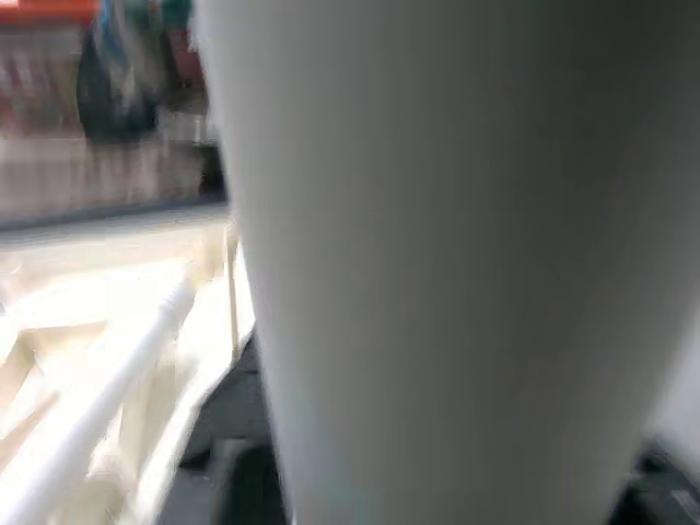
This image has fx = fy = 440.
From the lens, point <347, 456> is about 6.3 centimeters away.
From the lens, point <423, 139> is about 4.4 centimeters away.
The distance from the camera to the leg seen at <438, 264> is 4.7 centimeters.
